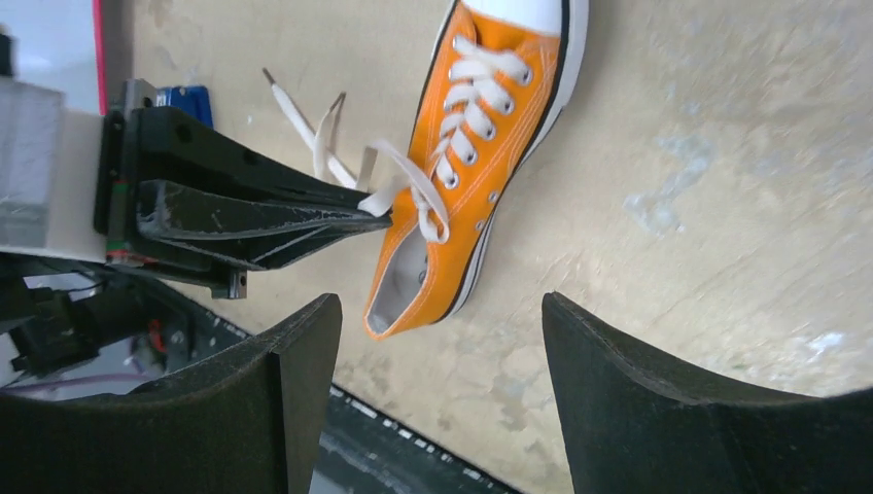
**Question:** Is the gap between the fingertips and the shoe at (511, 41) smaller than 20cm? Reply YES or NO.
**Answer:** YES

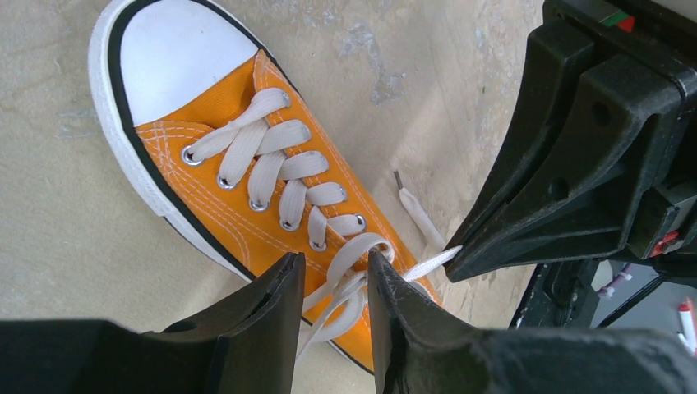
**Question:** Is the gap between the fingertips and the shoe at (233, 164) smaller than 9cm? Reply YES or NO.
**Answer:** YES

